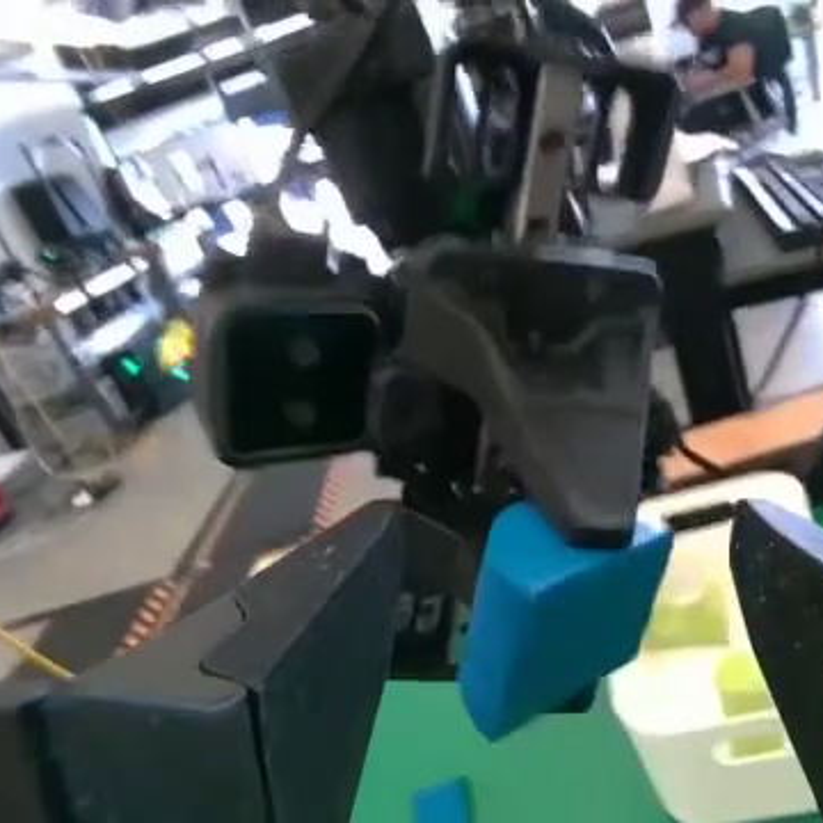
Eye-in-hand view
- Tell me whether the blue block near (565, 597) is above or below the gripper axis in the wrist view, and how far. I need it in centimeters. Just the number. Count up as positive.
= -1.2
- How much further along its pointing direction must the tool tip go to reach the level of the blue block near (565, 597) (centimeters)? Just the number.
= 0.5
